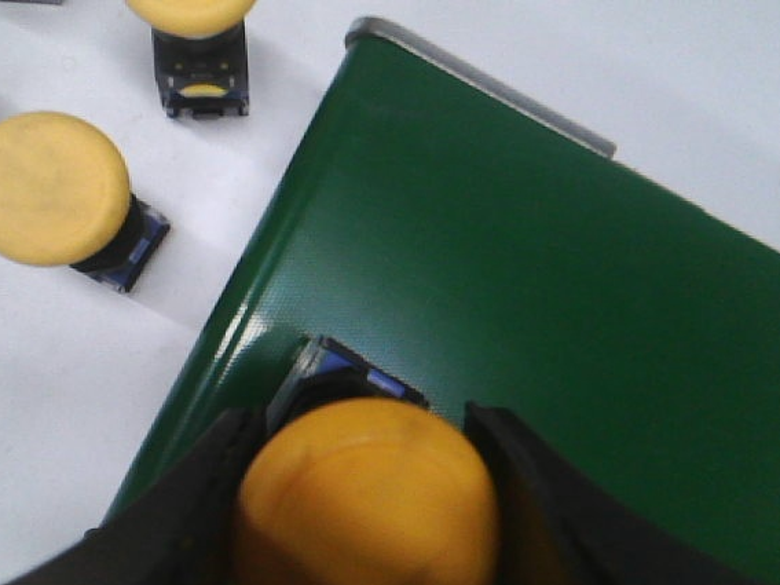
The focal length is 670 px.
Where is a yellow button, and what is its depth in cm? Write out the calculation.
Location: (44, 186)
Edge pixels: (46, 112), (46, 264)
Size in pixels = 264 - 112 = 152 px
Physical size ≈ 3.7 cm
Distance = focal length · physical size / size in pixels = 670 · 3.7 / 152 = 16.3 cm
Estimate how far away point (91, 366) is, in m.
0.230
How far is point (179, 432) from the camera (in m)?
0.167
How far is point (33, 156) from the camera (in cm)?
16.1
